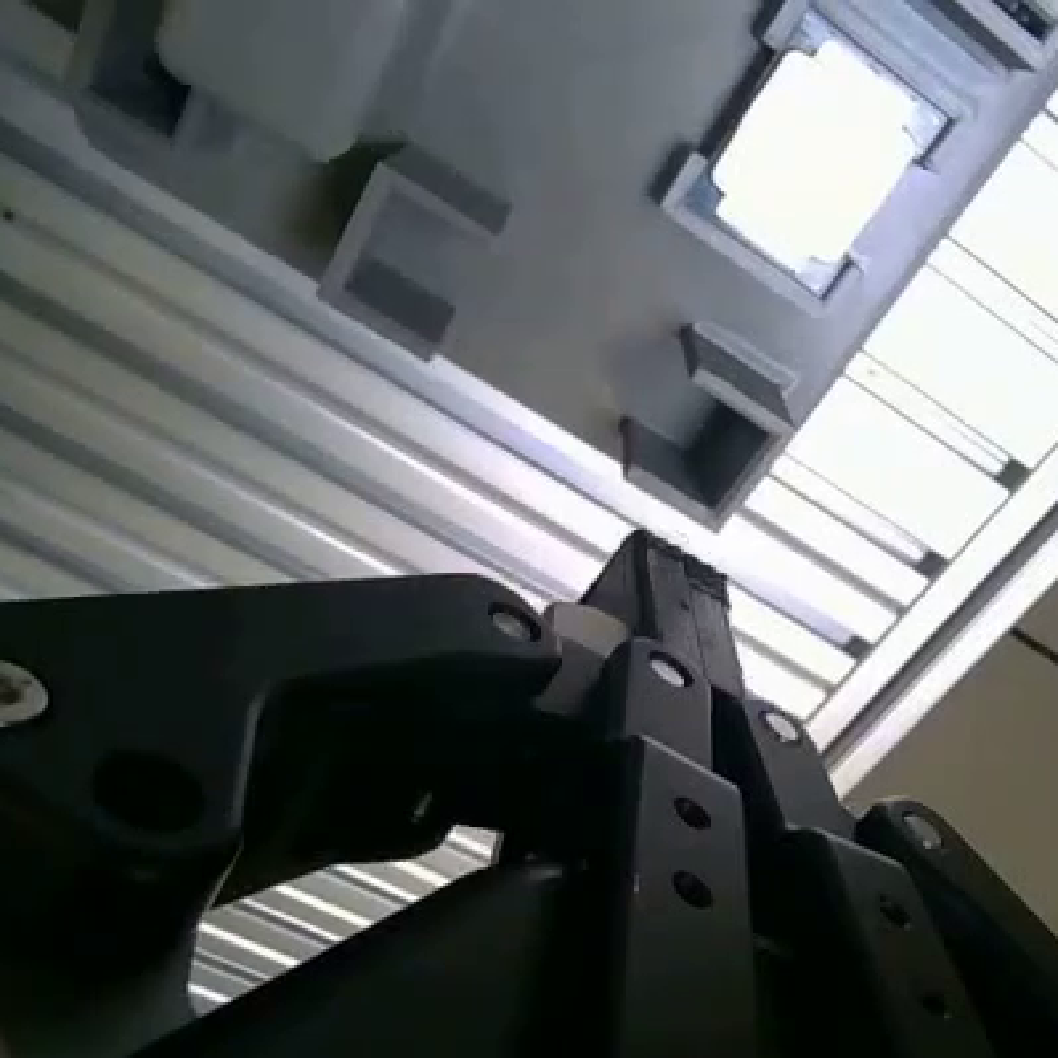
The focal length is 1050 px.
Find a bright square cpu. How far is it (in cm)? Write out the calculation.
Pixel: (825, 147)
Edge pixels: (748, 109), (882, 204)
Size in the image = sqrt((882 - 748)^2 + (204 - 109)^2) = 164 px
Physical size ≈ 4.3 cm
Depth = focal length * physical size / size in the image = 1050 * 4.3 / 164 = 27.5 cm
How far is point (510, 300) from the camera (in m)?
0.303
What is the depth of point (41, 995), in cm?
6.6
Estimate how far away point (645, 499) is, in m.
0.345
